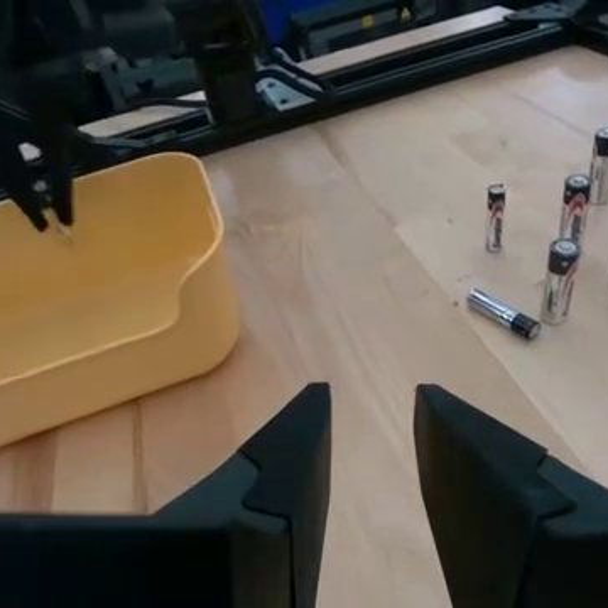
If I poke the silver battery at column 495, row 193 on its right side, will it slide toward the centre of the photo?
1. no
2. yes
2
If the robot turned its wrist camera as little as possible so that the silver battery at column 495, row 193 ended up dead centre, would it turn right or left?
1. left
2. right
2
